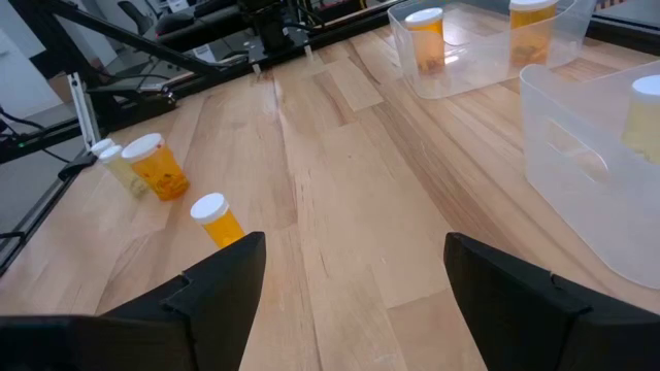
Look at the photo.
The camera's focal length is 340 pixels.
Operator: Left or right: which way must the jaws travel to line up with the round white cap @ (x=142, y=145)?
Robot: left
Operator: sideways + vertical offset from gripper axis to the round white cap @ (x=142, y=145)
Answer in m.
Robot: 0.207 m left, 0.027 m down
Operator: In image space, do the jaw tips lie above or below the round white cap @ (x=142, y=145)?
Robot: below
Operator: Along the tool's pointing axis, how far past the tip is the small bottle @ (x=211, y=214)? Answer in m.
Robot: 0.118 m
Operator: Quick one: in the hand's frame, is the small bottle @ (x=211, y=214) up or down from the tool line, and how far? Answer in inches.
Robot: 1.8 in down
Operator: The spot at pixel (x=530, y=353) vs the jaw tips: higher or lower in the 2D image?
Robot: lower
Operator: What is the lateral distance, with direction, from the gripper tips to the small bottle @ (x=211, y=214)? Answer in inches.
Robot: 3.7 in left
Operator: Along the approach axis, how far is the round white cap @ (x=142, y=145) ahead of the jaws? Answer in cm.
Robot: 24.9 cm
